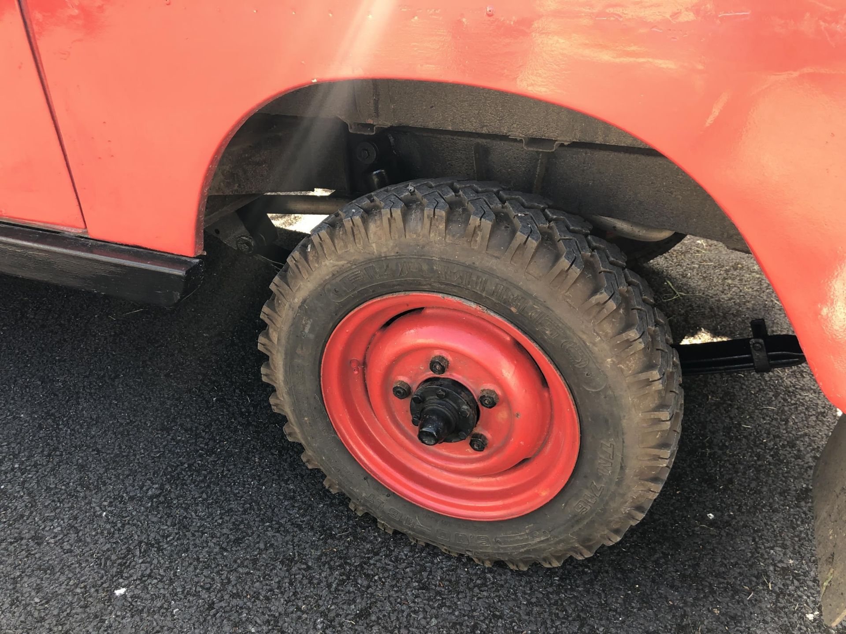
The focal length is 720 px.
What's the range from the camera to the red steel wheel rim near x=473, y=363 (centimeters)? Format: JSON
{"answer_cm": 115.5}

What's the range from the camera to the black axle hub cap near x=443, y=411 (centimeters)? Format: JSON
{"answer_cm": 115.3}

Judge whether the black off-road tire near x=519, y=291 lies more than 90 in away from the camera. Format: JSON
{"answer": false}

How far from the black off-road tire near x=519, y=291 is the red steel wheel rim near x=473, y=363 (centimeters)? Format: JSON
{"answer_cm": 18.3}

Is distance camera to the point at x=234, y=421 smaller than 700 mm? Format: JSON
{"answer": false}

